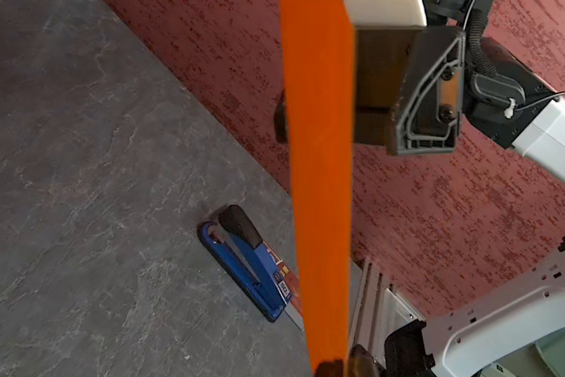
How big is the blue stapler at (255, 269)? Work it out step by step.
Physical size ≈ 14.7 cm
Edge pixels: (215, 217), (285, 307)
Size in the image = √((285 - 215)² + (307 - 217)²) = 114 px
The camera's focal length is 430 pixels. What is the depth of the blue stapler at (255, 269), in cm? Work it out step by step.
Depth = focal length × physical size / size in the image = 430 × 14.7 / 114 = 55.4 cm
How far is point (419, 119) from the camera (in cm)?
25.3
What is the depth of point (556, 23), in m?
0.687
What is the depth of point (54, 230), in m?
0.443
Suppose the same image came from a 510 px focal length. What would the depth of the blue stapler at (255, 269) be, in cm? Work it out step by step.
Depth = focal length × physical size / size in the image = 510 × 14.7 / 114 = 65.8 cm
